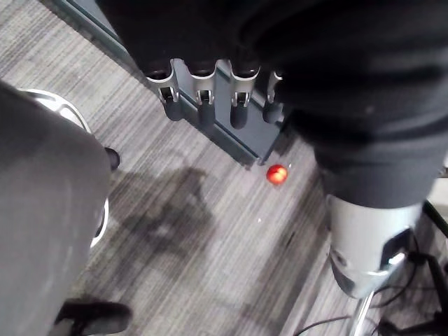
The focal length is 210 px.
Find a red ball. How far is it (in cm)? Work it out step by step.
Position in the image: (277, 174)
Edge pixels: (272, 184), (282, 164)
Size in pixels = sqrt((282 - 272)**2 + (184 - 164)**2) = 22 px
Physical size ~ 6.6 cm
Distance from the camera = focal length * physical size / size in pixels = 210 * 6.6 / 22 = 63.0 cm
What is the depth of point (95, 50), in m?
0.533
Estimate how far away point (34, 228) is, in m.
0.149
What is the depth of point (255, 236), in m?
0.660
